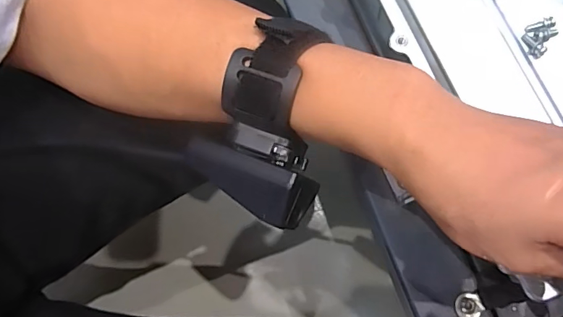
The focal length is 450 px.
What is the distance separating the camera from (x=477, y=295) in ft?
0.963

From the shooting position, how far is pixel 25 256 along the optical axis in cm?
38.9

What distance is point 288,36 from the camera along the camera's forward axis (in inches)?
8.12

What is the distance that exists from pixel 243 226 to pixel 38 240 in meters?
0.299

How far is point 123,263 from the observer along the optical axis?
0.652 meters

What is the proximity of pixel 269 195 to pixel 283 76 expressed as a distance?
0.061 m

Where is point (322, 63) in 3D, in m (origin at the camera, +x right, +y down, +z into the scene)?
(0.020, -0.045, 0.207)

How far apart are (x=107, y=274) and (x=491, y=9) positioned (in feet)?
1.912

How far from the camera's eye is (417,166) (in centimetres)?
18.4

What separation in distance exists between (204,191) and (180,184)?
320 millimetres

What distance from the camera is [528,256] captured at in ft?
0.571

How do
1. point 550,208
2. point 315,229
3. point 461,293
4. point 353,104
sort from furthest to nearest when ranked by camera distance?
point 315,229, point 461,293, point 353,104, point 550,208

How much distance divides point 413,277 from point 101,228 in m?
0.246

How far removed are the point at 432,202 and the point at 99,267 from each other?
56.9 cm

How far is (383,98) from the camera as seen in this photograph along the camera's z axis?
0.191m

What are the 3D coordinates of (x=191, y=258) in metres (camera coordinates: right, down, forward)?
(-0.117, 0.133, 0.643)

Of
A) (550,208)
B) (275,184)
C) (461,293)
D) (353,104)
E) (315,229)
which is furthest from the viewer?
(315,229)

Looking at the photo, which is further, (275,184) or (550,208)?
(275,184)

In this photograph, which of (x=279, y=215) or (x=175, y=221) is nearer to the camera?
(x=279, y=215)

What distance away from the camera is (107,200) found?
359 mm

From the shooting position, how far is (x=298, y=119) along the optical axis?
0.696 ft

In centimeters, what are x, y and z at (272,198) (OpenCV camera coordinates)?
(-0.4, 2.0, 22.9)

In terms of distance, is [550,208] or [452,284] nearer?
[550,208]
